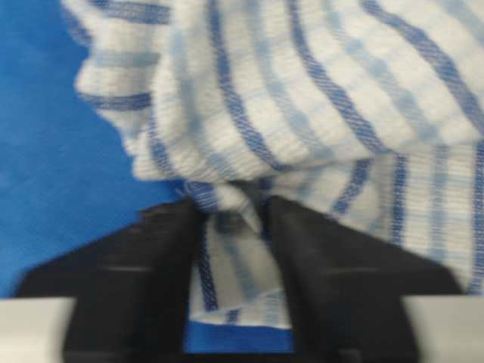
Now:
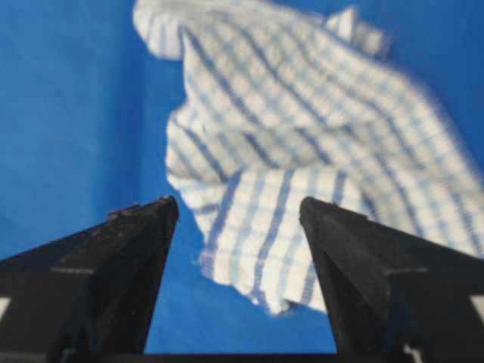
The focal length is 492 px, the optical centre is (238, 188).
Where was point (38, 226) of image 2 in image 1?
out of view
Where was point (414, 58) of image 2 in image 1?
out of view
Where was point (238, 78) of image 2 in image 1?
out of view
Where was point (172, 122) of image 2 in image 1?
out of view
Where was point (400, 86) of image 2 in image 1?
out of view
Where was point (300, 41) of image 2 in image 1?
out of view
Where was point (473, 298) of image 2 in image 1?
on the gripper
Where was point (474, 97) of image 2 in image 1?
out of view
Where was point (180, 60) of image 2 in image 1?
out of view
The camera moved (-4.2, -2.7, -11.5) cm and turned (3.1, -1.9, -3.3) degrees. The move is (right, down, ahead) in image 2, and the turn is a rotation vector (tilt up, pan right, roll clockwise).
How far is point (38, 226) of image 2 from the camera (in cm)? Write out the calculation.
Match in image 1: out of view, so can't triangulate
Estimated depth ≈ 29.5 cm
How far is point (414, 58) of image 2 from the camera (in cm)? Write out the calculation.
Match in image 1: out of view, so can't triangulate
Estimated depth ≈ 30.7 cm
